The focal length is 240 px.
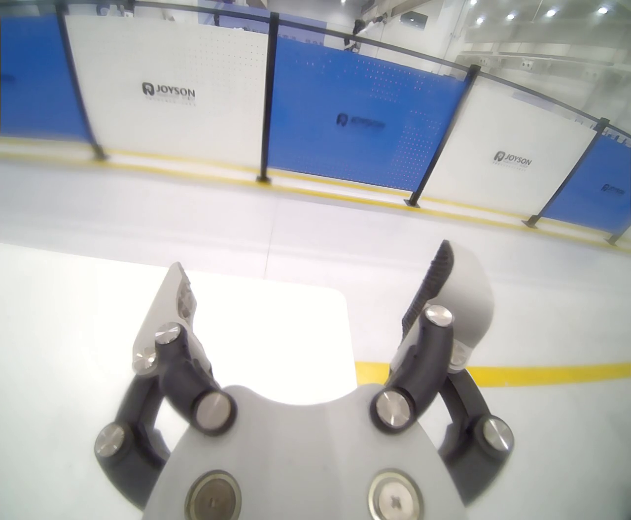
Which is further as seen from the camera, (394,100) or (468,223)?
(468,223)

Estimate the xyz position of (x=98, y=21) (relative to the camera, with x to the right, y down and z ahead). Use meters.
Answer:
(-1.413, -1.502, 1.355)

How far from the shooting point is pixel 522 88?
1.666m

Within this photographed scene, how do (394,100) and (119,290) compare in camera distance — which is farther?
(394,100)

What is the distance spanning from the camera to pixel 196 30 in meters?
1.448

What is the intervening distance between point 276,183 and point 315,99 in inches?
27.83

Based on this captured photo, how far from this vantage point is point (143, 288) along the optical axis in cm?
41.9

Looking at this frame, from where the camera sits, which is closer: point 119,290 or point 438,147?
point 119,290

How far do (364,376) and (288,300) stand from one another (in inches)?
29.51

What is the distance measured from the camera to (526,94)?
168.8cm

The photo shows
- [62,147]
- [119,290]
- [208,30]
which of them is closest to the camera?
[119,290]

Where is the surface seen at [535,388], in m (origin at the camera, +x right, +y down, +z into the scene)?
(1.065, 0.666, 1.045)

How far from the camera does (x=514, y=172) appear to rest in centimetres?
209.4

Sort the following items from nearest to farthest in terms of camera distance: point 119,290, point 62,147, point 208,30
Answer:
1. point 119,290
2. point 208,30
3. point 62,147

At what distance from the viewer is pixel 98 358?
0.321m

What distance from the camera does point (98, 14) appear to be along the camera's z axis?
1.350m

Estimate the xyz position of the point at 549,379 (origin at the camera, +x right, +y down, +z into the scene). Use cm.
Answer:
(118.5, 65.3, 108.6)

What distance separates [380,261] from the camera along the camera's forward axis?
153.8 centimetres

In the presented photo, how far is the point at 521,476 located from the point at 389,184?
2026mm

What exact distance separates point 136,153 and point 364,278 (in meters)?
2.160

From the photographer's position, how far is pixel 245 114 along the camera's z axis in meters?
1.793

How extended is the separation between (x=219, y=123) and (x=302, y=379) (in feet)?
6.652

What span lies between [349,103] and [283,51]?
0.565 m
